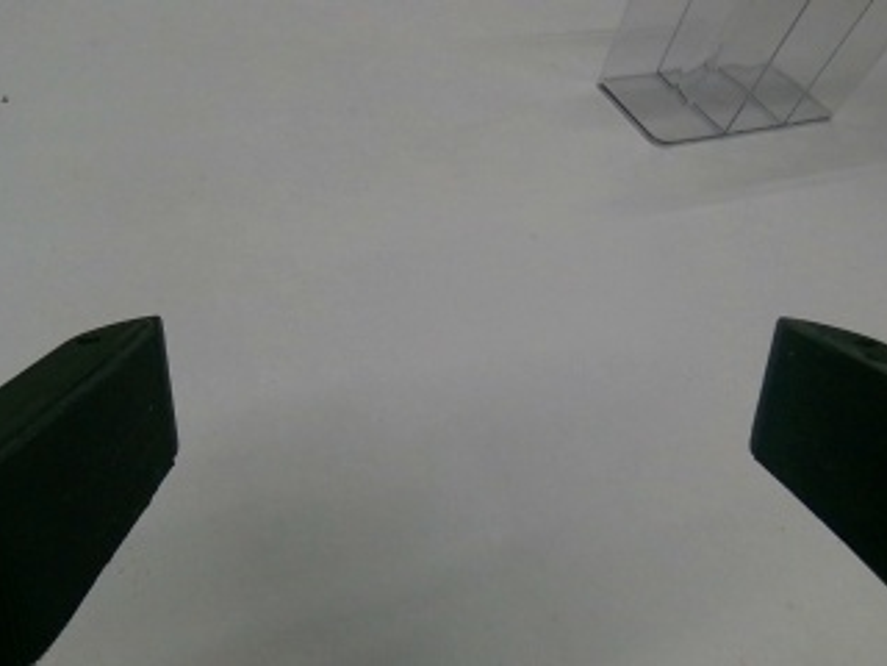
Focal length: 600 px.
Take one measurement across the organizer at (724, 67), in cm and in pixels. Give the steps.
Physical size ≈ 13.6 cm
Edges: (602, 72), (866, 72)
Size in pixels = 866 − 602 = 264 px
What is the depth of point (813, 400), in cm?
8.4
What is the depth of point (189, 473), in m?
0.166
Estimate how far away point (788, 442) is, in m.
0.089
